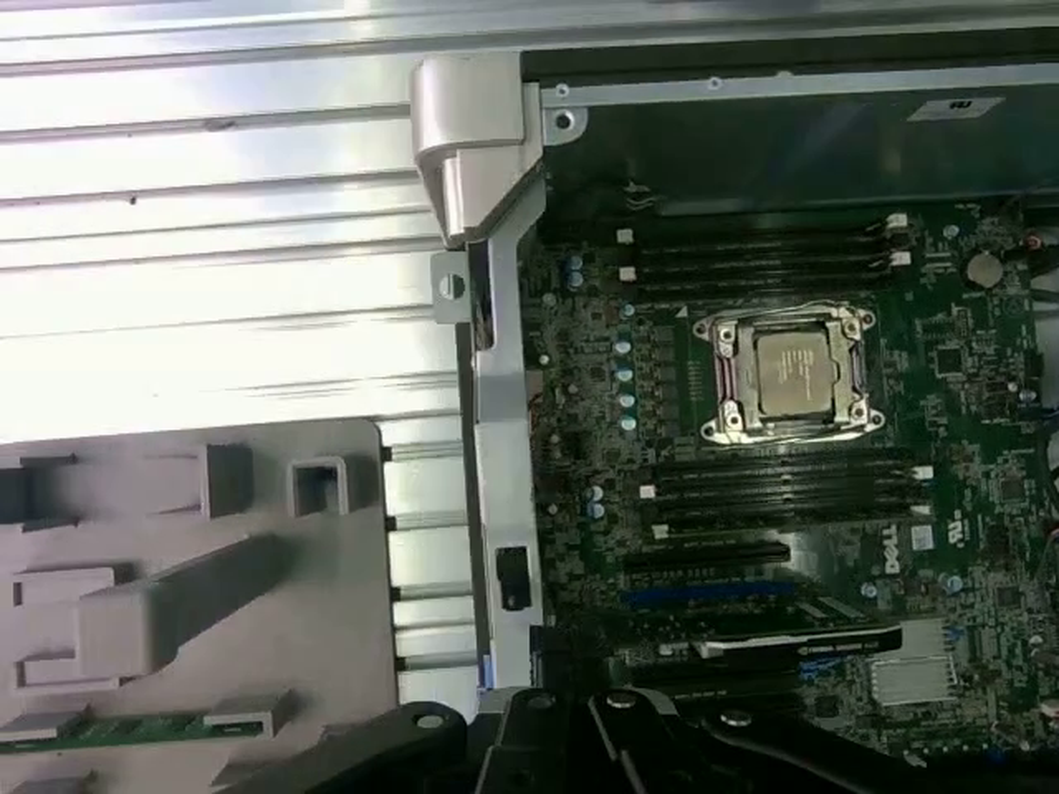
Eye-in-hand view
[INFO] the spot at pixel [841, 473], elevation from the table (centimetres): 2
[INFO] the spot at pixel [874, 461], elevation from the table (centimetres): 2
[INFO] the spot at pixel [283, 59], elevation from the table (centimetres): 0
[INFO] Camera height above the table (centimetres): 37
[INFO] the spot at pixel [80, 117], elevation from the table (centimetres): 0
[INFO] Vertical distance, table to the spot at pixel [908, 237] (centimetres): 4
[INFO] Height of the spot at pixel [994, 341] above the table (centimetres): 2
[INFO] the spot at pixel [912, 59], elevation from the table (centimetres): 17
